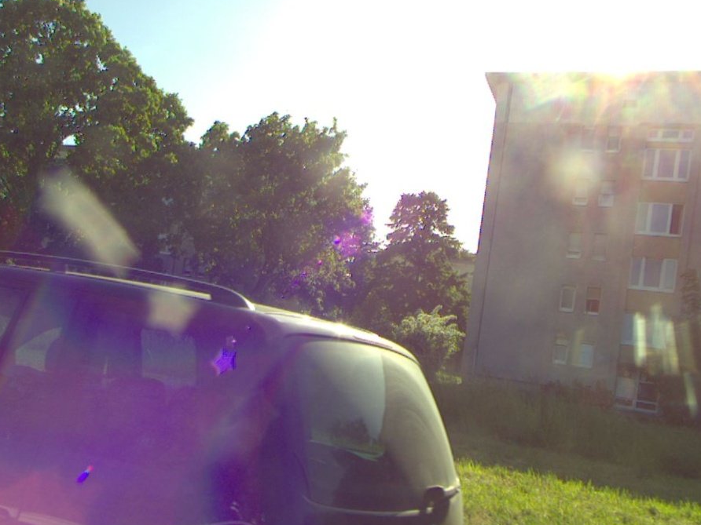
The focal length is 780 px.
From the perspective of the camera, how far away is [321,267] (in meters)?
43.2

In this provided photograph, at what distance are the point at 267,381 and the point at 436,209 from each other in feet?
171

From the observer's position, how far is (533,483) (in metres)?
8.79

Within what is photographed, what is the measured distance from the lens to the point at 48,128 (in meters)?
34.1

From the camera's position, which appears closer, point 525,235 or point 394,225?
point 525,235

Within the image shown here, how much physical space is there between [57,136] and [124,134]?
3.97 m

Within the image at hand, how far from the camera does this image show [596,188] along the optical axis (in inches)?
1634

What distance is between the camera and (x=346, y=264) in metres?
59.0

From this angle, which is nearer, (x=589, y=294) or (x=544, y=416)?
(x=544, y=416)

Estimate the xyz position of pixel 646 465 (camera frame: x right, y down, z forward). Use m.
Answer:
(4.00, 2.70, 11.01)

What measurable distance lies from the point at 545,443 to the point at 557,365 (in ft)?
95.8

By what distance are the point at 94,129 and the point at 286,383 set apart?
36.0m

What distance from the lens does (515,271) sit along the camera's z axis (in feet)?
138

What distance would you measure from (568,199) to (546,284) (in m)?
4.34

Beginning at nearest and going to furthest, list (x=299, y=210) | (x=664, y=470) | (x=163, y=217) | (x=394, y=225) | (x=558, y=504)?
(x=558, y=504)
(x=664, y=470)
(x=163, y=217)
(x=299, y=210)
(x=394, y=225)

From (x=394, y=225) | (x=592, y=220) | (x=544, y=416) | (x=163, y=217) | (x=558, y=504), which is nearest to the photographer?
(x=558, y=504)

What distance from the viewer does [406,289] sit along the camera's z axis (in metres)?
52.5

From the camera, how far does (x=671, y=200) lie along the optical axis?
40405 mm

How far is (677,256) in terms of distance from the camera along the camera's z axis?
40.0 metres

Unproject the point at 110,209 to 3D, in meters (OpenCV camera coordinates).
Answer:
(-11.35, -2.44, 35.75)

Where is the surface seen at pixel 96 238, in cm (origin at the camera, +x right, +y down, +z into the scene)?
(-1336, -124, 3962)

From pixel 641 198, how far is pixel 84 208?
27.9 metres

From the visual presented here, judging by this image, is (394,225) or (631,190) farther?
(394,225)
